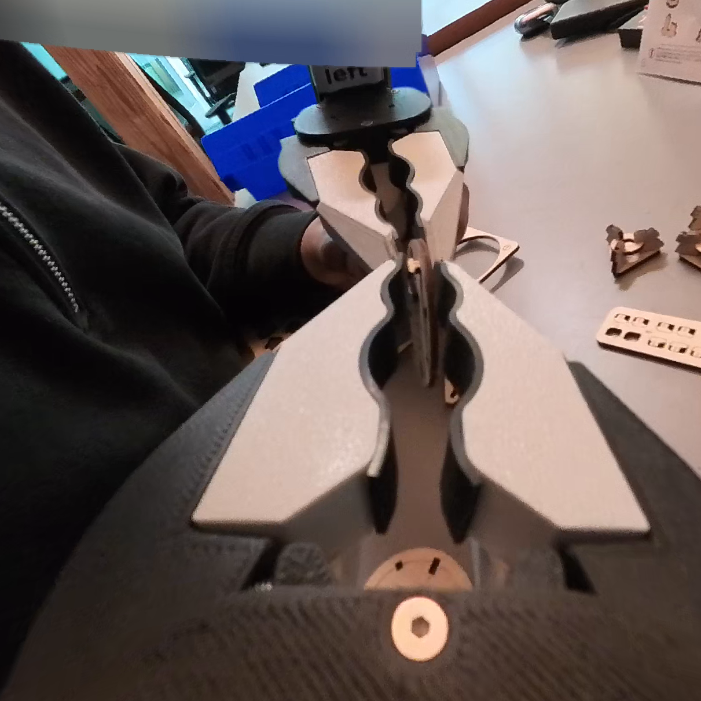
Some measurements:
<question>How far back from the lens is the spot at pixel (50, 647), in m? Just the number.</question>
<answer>0.061</answer>
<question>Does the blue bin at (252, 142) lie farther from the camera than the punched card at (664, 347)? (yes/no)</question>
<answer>yes</answer>
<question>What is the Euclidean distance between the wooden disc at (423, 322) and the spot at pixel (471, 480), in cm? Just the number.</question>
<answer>8.1</answer>
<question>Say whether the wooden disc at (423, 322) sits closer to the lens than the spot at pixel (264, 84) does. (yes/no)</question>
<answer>yes</answer>
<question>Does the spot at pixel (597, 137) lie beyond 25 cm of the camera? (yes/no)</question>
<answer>yes</answer>
